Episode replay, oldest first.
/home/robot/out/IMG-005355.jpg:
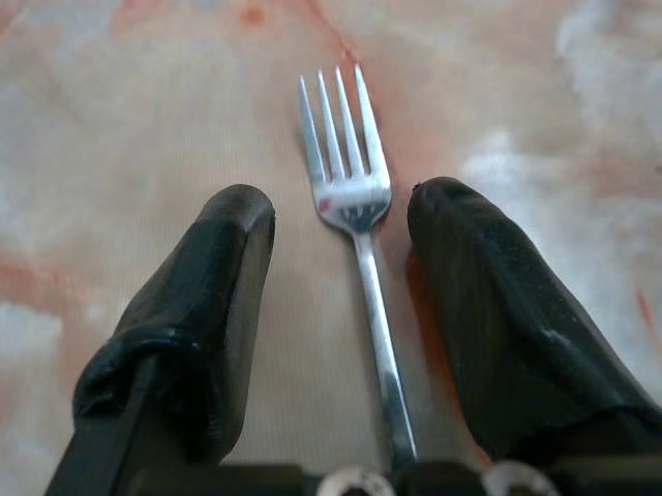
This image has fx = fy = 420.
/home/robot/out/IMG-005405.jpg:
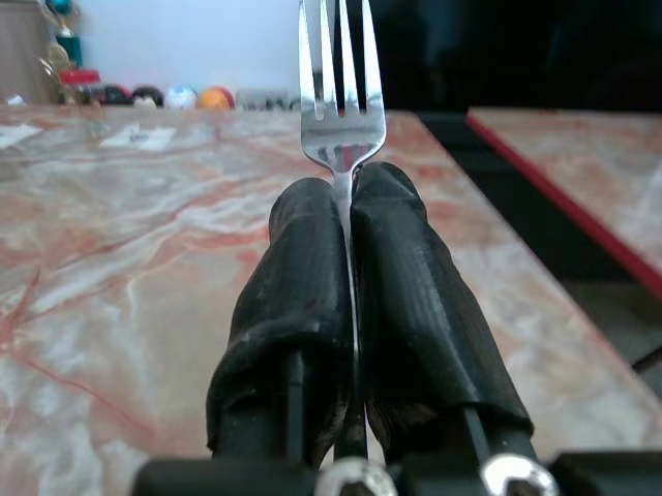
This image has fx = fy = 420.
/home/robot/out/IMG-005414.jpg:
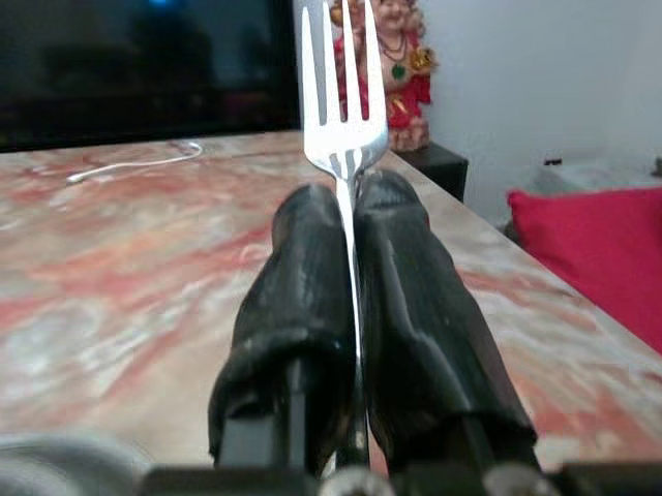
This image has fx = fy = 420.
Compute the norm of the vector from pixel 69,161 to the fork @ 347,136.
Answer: ~757 millimetres
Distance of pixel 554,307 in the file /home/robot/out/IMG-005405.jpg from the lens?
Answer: ~301 millimetres
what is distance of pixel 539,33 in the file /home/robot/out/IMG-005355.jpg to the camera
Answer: ~144 millimetres
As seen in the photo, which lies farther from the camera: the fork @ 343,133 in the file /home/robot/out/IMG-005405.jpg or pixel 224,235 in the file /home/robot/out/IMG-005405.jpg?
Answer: pixel 224,235 in the file /home/robot/out/IMG-005405.jpg
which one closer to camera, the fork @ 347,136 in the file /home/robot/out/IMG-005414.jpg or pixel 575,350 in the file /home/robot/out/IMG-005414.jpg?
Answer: the fork @ 347,136 in the file /home/robot/out/IMG-005414.jpg
